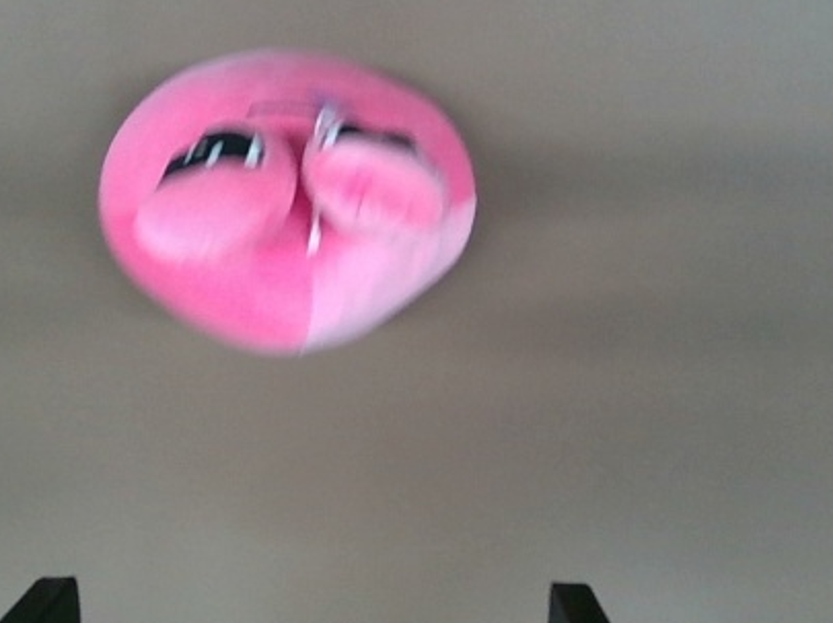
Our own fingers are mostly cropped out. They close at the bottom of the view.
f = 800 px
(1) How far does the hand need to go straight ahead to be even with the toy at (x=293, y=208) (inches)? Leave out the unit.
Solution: 6.1
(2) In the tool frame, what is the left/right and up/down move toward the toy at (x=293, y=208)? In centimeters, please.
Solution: left: 2.0, up: 8.2
